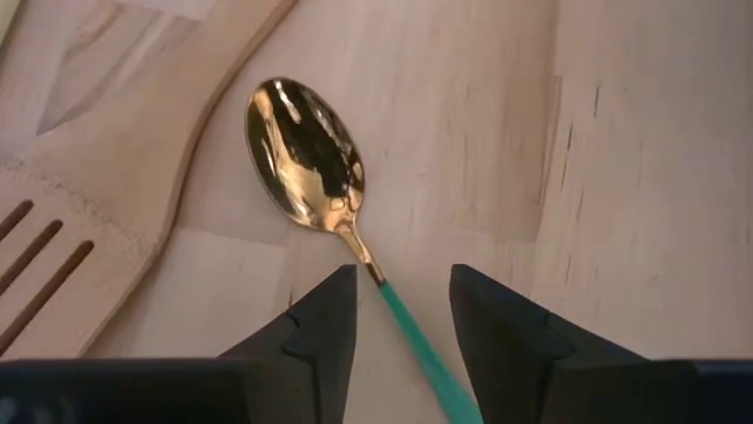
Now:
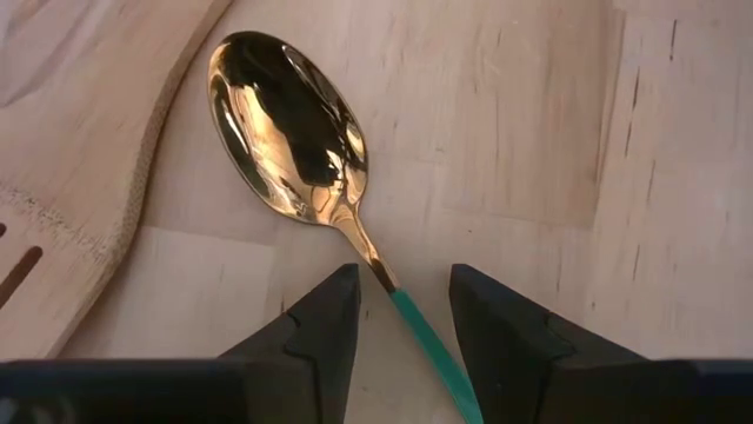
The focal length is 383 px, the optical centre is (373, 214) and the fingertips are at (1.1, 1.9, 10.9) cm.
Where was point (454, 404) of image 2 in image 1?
[435, 394]
